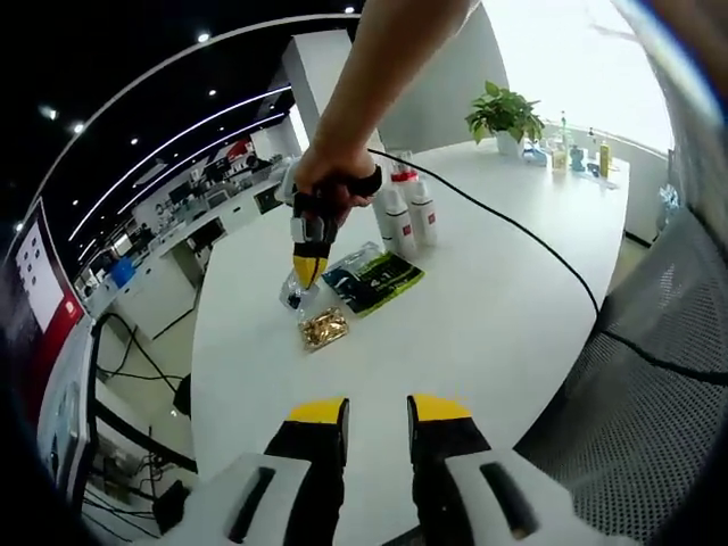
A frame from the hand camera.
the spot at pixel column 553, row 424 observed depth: 140 millimeters
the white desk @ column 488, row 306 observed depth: 270 millimeters
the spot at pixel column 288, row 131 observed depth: 4704 millimeters
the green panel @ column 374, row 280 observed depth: 363 millimeters
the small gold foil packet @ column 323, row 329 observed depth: 312 millimeters
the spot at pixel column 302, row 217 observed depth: 289 millimeters
